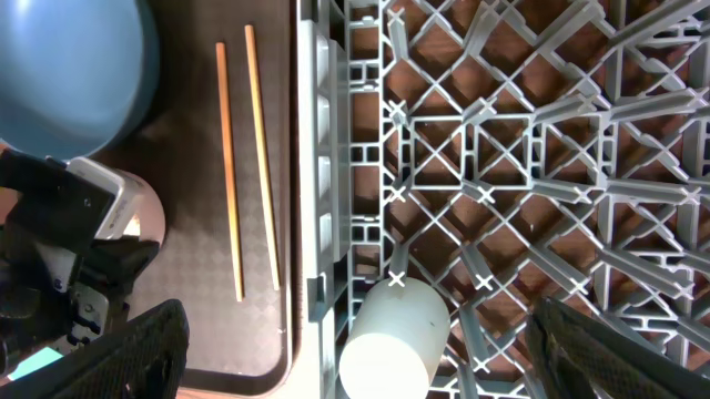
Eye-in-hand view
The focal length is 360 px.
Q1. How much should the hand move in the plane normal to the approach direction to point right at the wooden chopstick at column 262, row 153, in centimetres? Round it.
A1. 8 to the left and 3 down

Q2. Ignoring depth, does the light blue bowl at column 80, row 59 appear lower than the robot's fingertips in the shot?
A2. no

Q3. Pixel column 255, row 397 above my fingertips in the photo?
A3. no

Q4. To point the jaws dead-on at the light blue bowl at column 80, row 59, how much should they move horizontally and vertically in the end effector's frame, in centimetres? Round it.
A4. 27 to the left and 5 up

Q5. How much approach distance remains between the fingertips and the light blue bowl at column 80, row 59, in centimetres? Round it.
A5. 30

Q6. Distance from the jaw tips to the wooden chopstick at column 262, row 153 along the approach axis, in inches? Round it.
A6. 9

